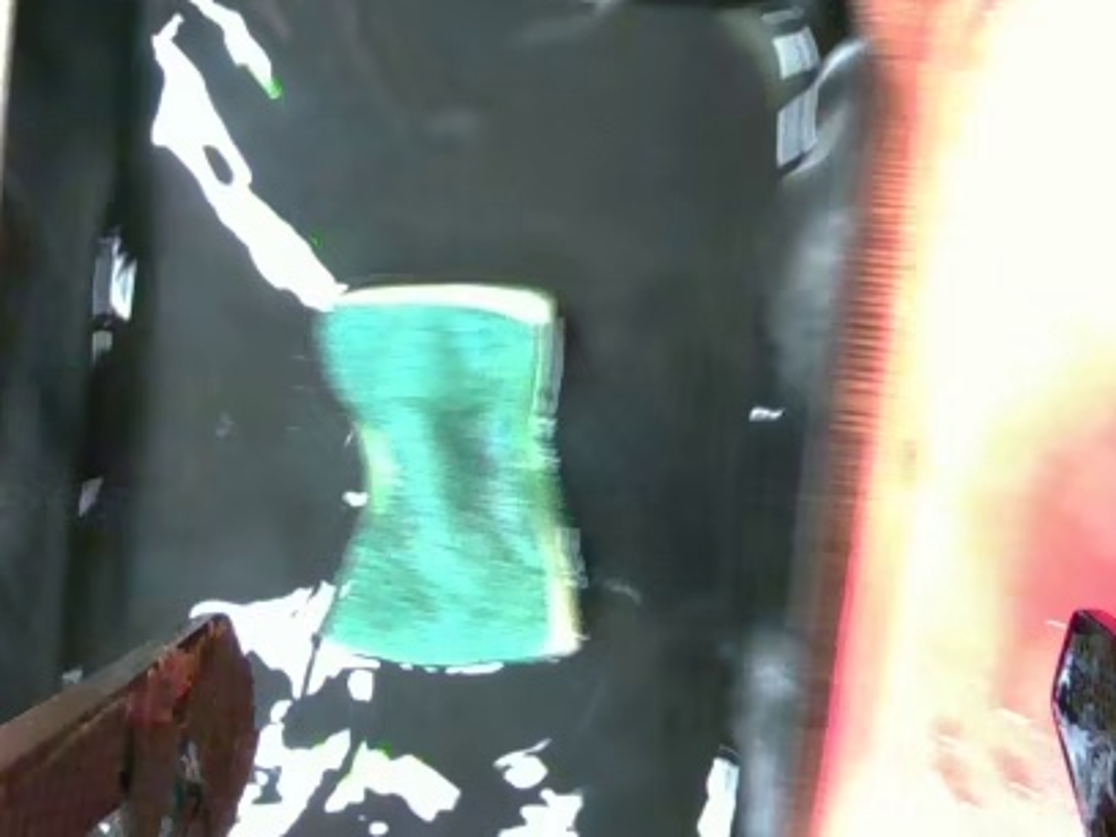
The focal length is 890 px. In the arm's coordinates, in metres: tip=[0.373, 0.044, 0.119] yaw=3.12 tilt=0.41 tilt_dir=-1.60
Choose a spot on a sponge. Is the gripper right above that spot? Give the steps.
Sponge: pixel (444, 354)
Going straight down, the gripper lands at: (651, 451)
Error right in the picture ≈ -0.048 m
Error up in the picture ≈ 0.027 m
Picture right, in the arm's axes = (cos(yaw), sin(yaw)) = (cos(3.12), sin(3.12)) = (-1.000, 0.022)
Picture up, in the arm's axes = (-sin(yaw), cos(yaw)) = (-0.022, -1.000)
Move = error right × picture right + error up × picture up = -0.048 × (-1.000, 0.022) + 0.027 × (-0.022, -1.000) = (0.047, -0.028) m
New position = tip + move = (0.373, 0.044) + (0.047, -0.028) = (0.420, 0.016) m
Length of the move = √(0.047² + (-0.028)²) = 0.055 m
Lined up (within 0.02 m)? 0.055 ≥ 0.02, so no
